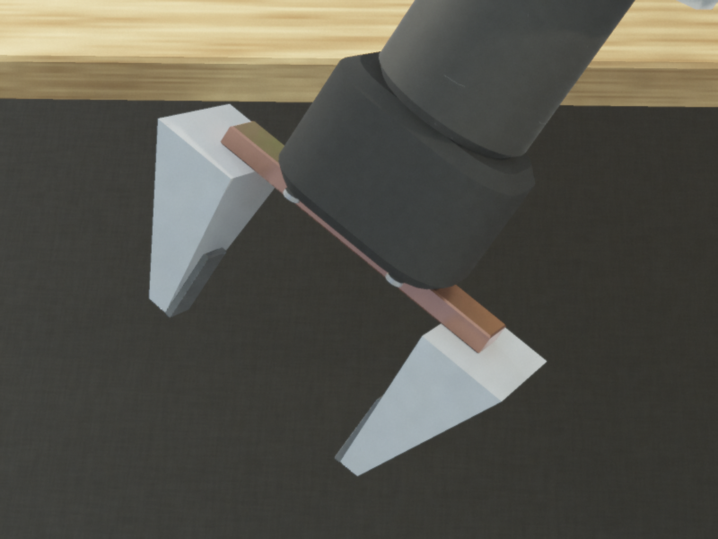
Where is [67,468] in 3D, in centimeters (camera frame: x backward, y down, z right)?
(-135.5, 16.9, -24.8)

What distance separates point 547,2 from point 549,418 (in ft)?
3.34

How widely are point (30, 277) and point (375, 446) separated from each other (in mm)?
1092

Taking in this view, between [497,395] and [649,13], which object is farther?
[649,13]

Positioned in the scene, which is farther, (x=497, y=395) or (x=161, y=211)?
(x=161, y=211)

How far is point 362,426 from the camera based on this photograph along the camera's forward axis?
0.42 meters

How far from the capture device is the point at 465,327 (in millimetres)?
403

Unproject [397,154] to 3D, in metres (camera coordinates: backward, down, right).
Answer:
(-0.385, -0.028, 0.009)

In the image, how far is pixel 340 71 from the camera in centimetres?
39.3

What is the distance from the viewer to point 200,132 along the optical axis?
41.8 centimetres

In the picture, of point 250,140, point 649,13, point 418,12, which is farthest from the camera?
point 649,13

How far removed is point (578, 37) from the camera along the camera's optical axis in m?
0.37

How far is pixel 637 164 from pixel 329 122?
1.14 metres

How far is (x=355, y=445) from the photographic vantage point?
42.0 cm

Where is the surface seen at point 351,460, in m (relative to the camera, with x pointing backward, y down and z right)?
(-0.423, 0.051, -0.002)

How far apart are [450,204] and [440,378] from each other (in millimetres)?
44

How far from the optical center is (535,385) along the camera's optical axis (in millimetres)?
1377

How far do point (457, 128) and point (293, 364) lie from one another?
3.382 ft

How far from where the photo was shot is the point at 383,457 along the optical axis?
416 millimetres

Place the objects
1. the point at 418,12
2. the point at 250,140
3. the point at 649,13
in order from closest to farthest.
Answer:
the point at 418,12 → the point at 250,140 → the point at 649,13

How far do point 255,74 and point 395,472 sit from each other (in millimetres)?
698

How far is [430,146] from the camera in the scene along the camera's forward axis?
0.38 m
